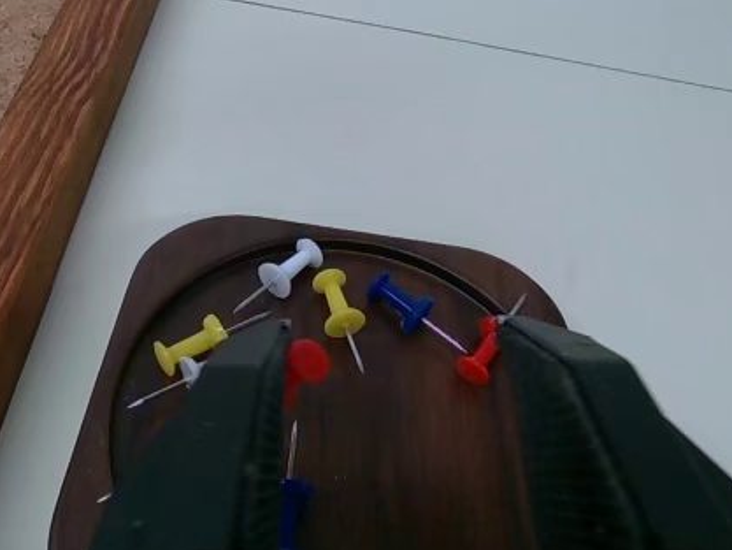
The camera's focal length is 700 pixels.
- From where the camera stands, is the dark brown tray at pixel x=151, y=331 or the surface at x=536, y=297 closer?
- The dark brown tray at pixel x=151, y=331 is closer to the camera.
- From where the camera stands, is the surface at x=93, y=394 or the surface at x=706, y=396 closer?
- The surface at x=93, y=394 is closer to the camera.
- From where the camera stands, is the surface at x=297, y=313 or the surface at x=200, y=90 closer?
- The surface at x=297, y=313 is closer to the camera.
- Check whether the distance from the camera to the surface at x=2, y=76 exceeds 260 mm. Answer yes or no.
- No
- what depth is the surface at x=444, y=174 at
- 192 mm.
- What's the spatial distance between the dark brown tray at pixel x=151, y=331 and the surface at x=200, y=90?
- 84 mm
